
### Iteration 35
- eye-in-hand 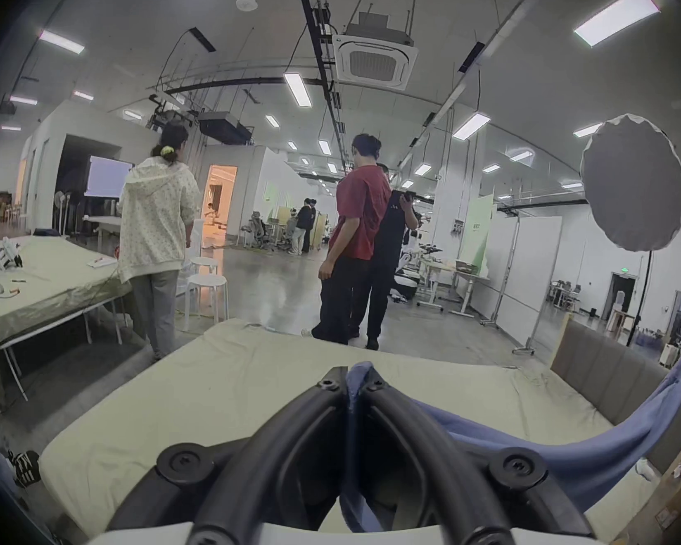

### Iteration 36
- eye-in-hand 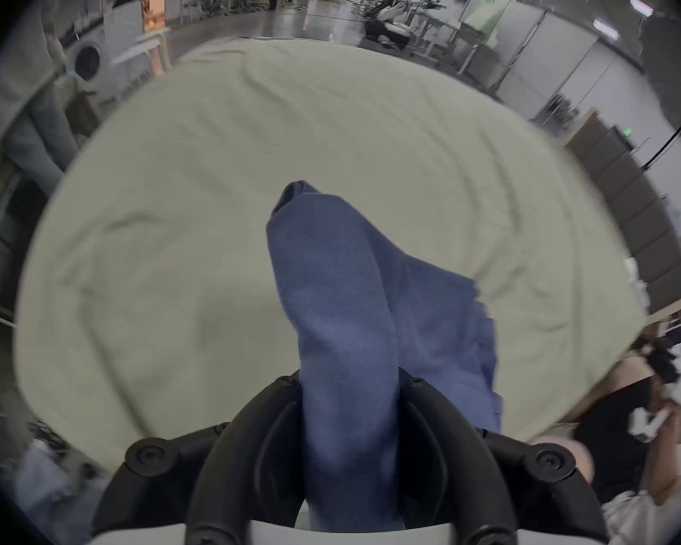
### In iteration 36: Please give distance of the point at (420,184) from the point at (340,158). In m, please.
0.12

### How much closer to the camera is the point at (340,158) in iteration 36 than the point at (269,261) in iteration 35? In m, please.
4.98

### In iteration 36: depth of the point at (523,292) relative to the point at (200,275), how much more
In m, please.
0.06

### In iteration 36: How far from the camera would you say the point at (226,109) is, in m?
0.31

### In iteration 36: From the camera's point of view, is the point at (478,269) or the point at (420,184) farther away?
point at (420,184)

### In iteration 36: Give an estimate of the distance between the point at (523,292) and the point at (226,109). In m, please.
0.54

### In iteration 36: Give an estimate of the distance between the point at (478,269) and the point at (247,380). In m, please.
0.27

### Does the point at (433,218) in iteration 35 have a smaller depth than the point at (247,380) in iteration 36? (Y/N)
N

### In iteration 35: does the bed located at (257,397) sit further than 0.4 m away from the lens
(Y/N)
Y

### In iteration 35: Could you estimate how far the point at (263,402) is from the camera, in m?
0.64

